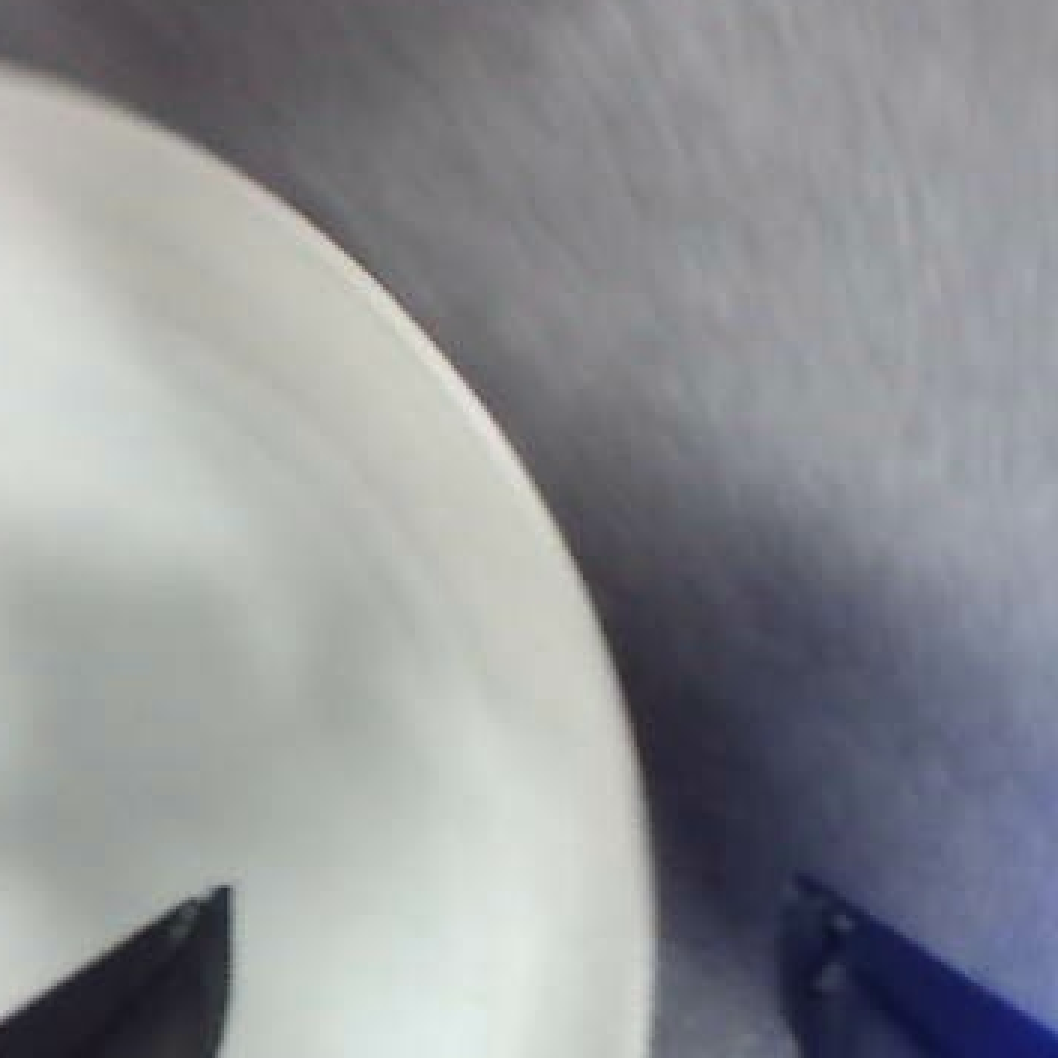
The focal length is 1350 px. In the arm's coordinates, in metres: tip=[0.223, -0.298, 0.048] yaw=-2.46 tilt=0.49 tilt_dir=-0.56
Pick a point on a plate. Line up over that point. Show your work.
Plate: at (40, 563)
Going straight down, the gripper lands at: (547, 905)
Error right in the picture ≈ -0.064 m
Error up in the picture ≈ 0.042 m
Picture right, in the arm's axes = (cos(yaw), sin(yaw)) = (cos(-2.46), sin(-2.46)) = (-0.777, -0.630)
Picture up, in the arm's axes = (-sin(yaw), cos(yaw)) = (0.630, -0.777)
Move = error right · picture right + error up · picture up = -0.064 · (-0.777, -0.630) + 0.042 · (0.630, -0.777) = (0.076, 0.008) m
Goal = tip + move = (0.223, -0.298) + (0.076, 0.008) = (0.299, -0.290) m
Length of the move = √(0.076² + 0.008²) = 0.076 m
Lined up before moving (within 0.02 m)? 0.076 ≥ 0.02, so no
